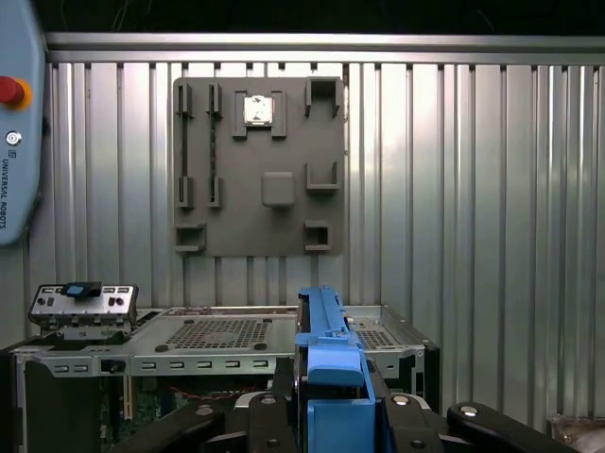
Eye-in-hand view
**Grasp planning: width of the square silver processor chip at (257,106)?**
3.3 centimetres.

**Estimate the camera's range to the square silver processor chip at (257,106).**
44.0 centimetres.

